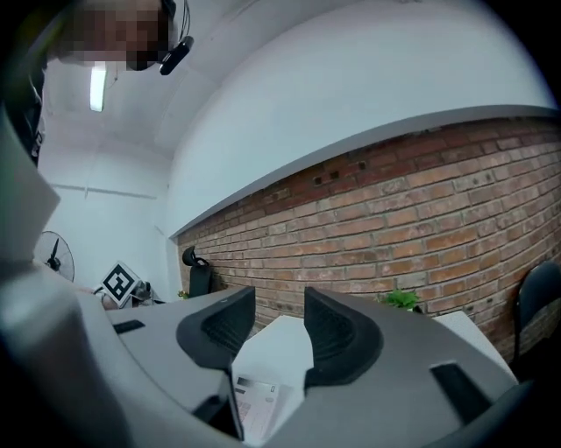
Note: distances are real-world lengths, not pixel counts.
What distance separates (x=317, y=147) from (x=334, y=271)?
0.498m

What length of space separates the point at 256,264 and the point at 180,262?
195.2 cm

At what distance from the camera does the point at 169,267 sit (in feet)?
5.946

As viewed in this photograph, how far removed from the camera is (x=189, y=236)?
1.561 meters

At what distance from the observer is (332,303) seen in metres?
0.071

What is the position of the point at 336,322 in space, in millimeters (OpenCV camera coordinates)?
(31, 56, 61)

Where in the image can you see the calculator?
[255, 405]

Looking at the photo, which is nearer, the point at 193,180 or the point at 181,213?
the point at 193,180

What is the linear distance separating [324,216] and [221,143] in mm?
912

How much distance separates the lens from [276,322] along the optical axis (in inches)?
22.43

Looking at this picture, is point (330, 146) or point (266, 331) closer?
point (330, 146)

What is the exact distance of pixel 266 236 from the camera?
75.2cm

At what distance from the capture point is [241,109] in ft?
2.461

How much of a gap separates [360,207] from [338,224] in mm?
111

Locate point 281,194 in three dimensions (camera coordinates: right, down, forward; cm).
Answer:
(0.7, -15.3, 70.3)

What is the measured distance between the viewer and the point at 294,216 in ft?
2.136

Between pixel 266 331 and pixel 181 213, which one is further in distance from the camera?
pixel 181 213

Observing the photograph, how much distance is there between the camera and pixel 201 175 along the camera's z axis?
103.7 cm
